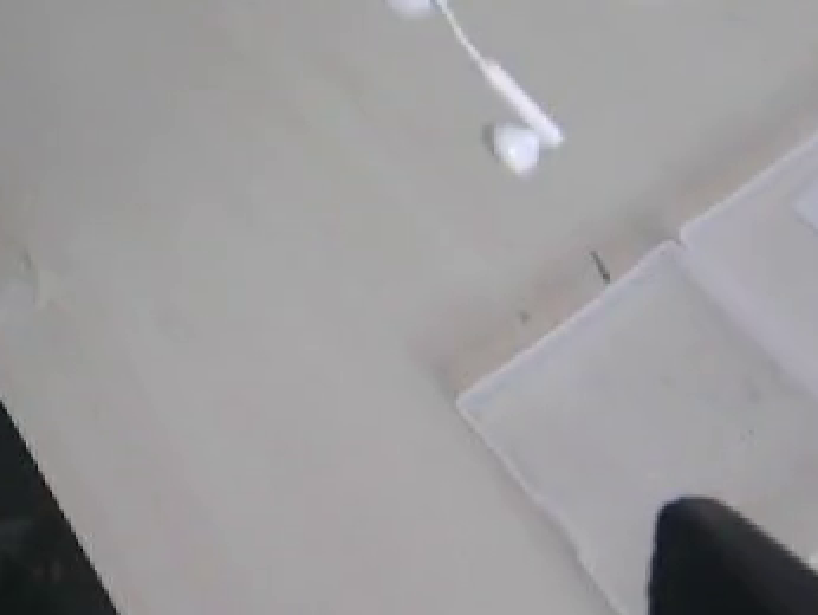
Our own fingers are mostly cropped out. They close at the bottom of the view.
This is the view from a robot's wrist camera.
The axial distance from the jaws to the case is 24.4 centimeters.
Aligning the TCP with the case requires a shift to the right.
